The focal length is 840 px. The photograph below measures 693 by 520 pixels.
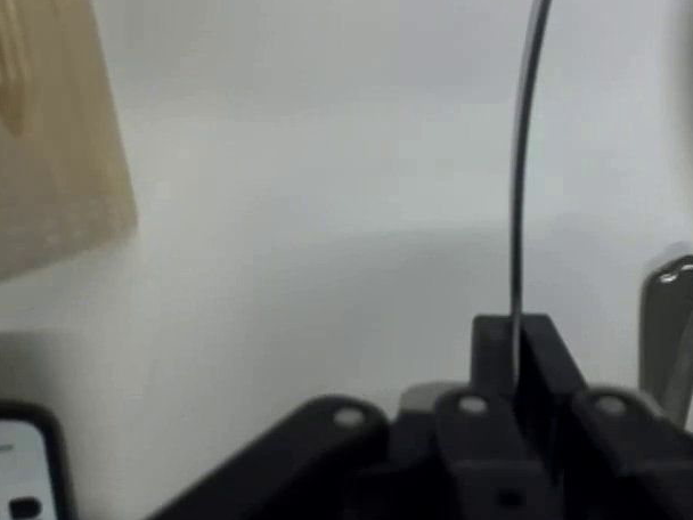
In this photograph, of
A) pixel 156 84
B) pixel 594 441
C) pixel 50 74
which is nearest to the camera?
pixel 594 441

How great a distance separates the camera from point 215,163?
0.223 metres

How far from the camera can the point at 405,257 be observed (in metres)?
0.230

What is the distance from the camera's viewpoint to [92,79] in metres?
0.196

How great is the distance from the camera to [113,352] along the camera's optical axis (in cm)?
22.4

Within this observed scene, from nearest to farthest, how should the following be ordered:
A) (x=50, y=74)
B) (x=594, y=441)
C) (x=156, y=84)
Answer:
(x=594, y=441) → (x=50, y=74) → (x=156, y=84)

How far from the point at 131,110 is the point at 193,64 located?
0.020 metres

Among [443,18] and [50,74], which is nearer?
[50,74]

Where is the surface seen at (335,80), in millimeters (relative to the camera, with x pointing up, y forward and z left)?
(48, 225, 3)

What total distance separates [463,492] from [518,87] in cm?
15.5

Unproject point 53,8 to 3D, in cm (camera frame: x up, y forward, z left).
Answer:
(5.0, 16.8, 5.8)

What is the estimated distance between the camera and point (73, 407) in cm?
22.4

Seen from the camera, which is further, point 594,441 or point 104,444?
point 104,444

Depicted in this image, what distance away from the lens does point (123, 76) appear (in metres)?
0.219

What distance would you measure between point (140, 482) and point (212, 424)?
0.98 inches

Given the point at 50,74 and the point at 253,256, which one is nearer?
the point at 50,74

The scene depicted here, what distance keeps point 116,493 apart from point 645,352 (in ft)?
0.503

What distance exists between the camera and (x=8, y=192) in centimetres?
11.5

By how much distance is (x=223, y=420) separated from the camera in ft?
0.749

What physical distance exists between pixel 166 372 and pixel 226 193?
51 mm

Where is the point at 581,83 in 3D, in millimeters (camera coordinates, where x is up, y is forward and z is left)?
(49, 232, -65)

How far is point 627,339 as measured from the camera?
0.238 m

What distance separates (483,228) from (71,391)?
0.395ft
